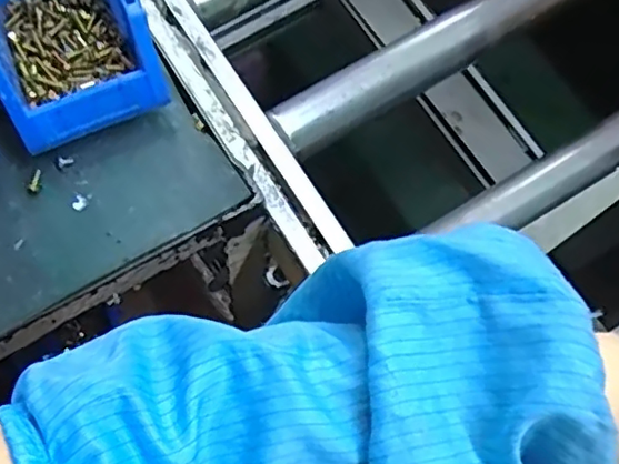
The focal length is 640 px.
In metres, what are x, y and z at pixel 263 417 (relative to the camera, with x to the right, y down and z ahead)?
(-0.017, 0.068, 0.231)

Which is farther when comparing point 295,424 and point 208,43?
point 208,43

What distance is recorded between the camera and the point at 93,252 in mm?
440

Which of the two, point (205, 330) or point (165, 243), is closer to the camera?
point (205, 330)

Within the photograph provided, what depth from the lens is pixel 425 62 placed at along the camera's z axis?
1.872 ft

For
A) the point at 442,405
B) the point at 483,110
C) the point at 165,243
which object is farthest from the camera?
the point at 483,110

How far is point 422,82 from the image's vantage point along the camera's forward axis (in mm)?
579

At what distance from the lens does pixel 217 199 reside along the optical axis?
45.6 centimetres

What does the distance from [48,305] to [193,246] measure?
0.358ft

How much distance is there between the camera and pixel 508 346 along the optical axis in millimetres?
243

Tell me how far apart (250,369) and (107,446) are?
5.9cm

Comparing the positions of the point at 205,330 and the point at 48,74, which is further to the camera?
the point at 48,74

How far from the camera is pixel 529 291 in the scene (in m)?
0.24

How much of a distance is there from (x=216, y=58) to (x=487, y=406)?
38.6 centimetres

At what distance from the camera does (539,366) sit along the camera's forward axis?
0.756ft

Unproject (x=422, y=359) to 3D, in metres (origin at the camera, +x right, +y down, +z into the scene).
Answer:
(0.042, 0.048, 0.244)

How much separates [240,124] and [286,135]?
42 millimetres

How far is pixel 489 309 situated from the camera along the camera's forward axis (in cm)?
25.0

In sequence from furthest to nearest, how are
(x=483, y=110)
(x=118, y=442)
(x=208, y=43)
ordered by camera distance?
(x=483, y=110)
(x=208, y=43)
(x=118, y=442)

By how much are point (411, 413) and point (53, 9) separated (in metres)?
0.43

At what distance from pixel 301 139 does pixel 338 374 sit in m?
0.32

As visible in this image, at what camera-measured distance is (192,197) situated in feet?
1.52

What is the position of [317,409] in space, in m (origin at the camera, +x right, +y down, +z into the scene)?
(0.003, 0.065, 0.233)
